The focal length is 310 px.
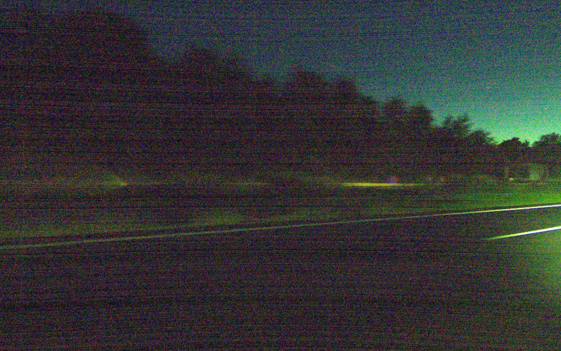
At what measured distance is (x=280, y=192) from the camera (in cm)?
1269

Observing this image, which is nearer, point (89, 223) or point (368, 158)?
point (89, 223)

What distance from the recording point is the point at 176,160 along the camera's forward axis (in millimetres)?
33854

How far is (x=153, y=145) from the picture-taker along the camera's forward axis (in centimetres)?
3224

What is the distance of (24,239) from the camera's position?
697 centimetres

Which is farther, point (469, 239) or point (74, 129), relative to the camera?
point (74, 129)

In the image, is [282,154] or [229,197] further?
[282,154]

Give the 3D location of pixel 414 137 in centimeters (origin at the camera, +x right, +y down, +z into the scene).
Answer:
(2364, -644, 5484)

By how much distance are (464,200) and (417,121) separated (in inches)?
1700

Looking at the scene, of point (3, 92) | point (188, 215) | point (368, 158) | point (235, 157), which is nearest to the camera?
point (188, 215)

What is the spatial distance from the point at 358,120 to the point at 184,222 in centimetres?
3929

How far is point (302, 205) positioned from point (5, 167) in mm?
26581

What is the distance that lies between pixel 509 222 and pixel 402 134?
4631 centimetres

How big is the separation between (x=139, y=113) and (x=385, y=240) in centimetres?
2815

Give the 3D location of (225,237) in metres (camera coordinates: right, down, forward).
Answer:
(-1.34, 1.45, 7.55)

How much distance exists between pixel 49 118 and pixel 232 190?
2910 cm

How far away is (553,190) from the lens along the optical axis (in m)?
25.6

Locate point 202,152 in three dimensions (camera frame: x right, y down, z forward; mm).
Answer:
(-8443, -2363, 33545)

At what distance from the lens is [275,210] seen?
1119cm

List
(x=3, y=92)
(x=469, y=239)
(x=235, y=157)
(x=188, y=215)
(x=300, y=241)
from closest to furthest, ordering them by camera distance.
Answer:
1. (x=300, y=241)
2. (x=469, y=239)
3. (x=188, y=215)
4. (x=3, y=92)
5. (x=235, y=157)

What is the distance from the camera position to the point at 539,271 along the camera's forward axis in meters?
5.15

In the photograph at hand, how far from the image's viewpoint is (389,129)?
48.6 metres

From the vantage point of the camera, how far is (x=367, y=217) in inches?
462
